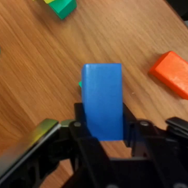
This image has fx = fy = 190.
length (the blue block at (102, 91)) = 6.3 cm.
true width of the blue block at (102, 91) = 3.2 cm.
depth reading for the blue block at (102, 91) = 15.5 cm.
